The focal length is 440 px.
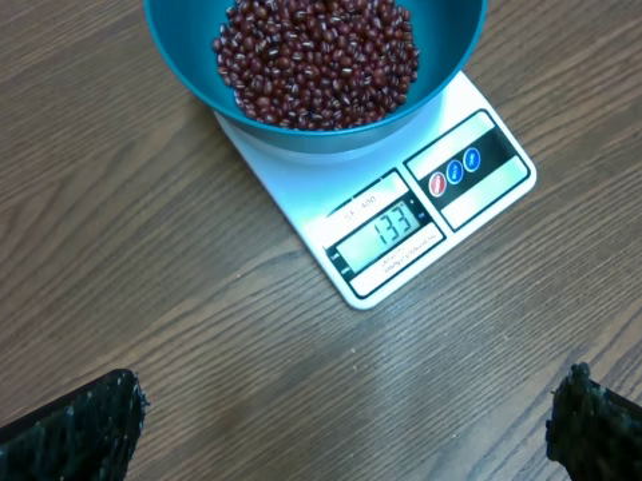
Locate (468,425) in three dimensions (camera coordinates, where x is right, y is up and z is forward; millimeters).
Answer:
(91, -114, 259)

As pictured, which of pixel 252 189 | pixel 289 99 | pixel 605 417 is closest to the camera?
pixel 605 417

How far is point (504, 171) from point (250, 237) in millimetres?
172

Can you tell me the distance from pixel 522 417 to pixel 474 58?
0.819 feet

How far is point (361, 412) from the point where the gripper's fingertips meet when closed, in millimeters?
185

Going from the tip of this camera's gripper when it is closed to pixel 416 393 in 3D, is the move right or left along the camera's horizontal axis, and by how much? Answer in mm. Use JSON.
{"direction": "right", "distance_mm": 53}

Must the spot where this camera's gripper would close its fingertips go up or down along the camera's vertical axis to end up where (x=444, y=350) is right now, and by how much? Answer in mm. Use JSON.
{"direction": "down", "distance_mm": 36}

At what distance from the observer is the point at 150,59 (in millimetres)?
323

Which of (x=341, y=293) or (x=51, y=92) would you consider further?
(x=51, y=92)

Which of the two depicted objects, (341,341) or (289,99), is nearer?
(289,99)

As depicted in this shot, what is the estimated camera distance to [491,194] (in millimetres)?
273

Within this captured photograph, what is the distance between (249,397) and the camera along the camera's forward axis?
0.885 ft

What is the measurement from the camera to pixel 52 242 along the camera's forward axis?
0.977ft

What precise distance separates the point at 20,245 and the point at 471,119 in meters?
0.307

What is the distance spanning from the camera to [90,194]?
11.95 inches

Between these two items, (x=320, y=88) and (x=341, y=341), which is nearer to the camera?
(x=320, y=88)

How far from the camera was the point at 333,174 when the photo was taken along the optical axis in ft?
0.898

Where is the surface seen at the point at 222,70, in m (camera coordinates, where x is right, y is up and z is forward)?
(-0.058, 0.101, 0.263)

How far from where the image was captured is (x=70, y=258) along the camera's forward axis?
0.967ft

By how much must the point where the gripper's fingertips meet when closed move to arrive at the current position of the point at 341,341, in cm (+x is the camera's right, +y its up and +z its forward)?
(0.7, -3.0, 17.9)

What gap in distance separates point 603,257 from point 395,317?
14.7cm

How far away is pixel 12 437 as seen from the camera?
66 mm

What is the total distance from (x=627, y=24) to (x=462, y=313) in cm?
25.7

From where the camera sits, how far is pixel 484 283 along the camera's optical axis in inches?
10.87

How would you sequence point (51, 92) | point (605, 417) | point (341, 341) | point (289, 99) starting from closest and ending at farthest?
point (605, 417)
point (289, 99)
point (341, 341)
point (51, 92)

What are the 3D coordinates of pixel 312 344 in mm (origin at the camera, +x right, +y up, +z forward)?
(-5, -65, 274)

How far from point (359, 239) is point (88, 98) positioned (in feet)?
0.717
